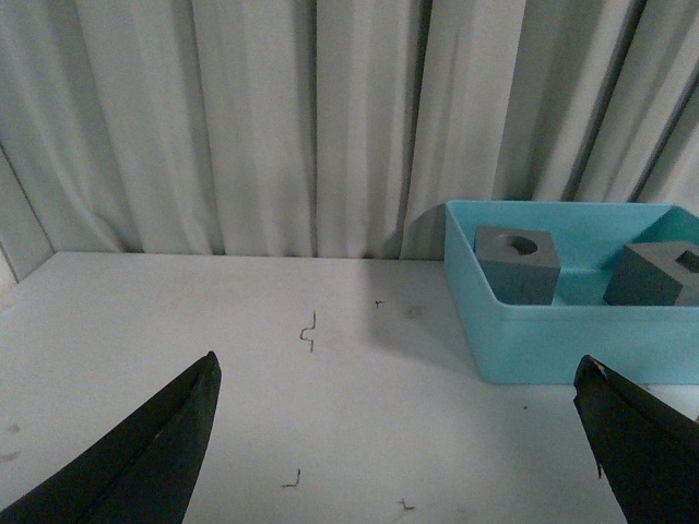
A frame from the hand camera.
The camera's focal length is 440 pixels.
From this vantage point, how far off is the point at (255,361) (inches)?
About 17.9 inches.
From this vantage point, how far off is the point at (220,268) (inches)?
About 23.9 inches.
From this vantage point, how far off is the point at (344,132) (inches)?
About 20.4 inches.
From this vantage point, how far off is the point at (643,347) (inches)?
About 15.7 inches.
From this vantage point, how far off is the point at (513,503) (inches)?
About 13.0 inches.
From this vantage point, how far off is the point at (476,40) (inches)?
About 18.1 inches.
